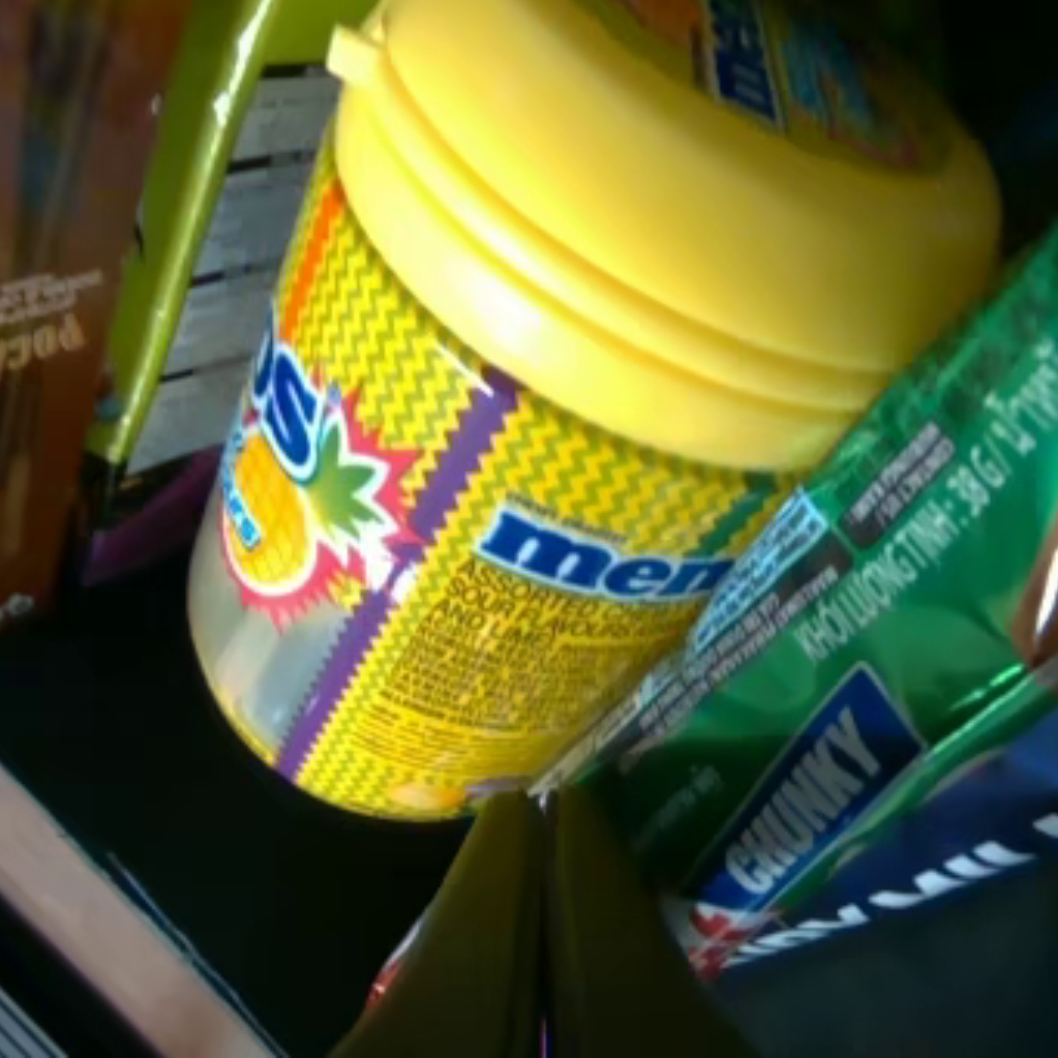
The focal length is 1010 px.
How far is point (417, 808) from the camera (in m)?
0.116
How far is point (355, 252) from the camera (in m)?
0.080
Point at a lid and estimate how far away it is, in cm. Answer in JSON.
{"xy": [696, 246], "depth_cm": 6.9}
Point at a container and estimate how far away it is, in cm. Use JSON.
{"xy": [634, 255], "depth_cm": 6.9}
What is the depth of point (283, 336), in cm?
9.2
